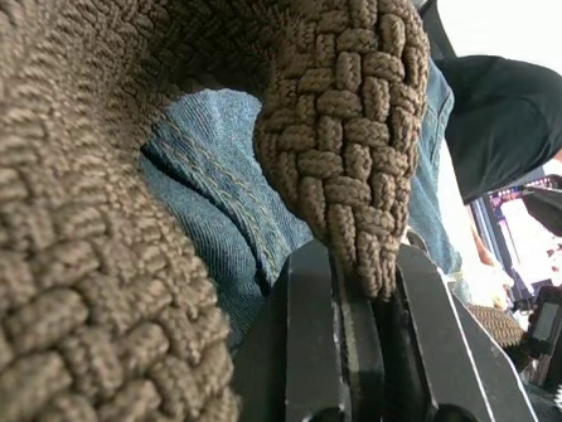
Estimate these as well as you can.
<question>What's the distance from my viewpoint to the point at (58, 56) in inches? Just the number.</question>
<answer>3.0</answer>
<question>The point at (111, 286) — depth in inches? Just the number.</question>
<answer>2.2</answer>
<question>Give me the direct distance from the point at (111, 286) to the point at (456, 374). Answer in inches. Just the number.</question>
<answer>1.7</answer>
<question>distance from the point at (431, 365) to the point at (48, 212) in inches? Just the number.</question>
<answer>1.9</answer>
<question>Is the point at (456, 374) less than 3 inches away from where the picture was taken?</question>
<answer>yes</answer>
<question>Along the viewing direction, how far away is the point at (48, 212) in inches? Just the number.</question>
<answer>2.3</answer>
